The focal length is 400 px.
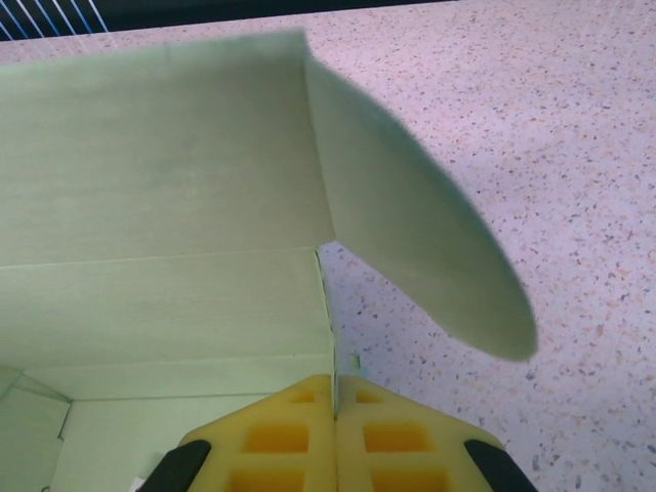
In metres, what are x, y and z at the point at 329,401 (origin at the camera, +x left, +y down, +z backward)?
(0.000, 0.030, -0.078)

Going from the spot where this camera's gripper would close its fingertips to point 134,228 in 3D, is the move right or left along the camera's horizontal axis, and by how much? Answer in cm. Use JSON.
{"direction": "left", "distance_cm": 4.0}

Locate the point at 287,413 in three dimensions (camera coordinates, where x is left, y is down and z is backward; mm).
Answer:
(8, 30, -74)

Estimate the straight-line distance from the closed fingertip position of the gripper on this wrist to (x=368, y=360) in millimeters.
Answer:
107

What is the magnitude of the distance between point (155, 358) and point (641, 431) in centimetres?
20.1

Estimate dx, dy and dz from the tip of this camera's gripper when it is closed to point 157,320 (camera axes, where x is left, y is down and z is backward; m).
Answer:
(0.053, -0.013, -0.028)

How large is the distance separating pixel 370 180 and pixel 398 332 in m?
0.16

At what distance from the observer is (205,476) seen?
0.185ft

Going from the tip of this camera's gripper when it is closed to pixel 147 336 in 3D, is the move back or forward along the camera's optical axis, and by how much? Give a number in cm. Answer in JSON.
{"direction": "forward", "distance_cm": 3.9}

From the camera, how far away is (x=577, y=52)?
0.31m

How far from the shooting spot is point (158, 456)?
0.585ft

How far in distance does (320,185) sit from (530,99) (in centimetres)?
28.1

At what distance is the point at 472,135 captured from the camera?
272mm

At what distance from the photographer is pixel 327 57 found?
13.38 inches

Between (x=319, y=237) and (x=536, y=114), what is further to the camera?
(x=536, y=114)

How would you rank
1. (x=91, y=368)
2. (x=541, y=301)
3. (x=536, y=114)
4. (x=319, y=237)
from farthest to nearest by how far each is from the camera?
(x=536, y=114), (x=541, y=301), (x=91, y=368), (x=319, y=237)

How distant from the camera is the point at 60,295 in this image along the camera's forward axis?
0.11m

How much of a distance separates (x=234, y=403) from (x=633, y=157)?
27.5 cm

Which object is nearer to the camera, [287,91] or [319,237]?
[287,91]

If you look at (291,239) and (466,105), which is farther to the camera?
(466,105)

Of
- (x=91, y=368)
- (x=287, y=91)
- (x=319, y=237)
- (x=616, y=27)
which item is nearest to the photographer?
(x=287, y=91)

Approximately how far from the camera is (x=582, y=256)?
0.704 feet

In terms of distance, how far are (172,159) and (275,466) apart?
0.162ft

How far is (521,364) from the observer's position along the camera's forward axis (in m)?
0.19

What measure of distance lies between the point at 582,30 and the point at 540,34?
33mm

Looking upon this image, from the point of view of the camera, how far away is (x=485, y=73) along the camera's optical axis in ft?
1.01

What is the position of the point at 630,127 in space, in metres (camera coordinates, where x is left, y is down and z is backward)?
(-0.199, -0.081, -0.262)
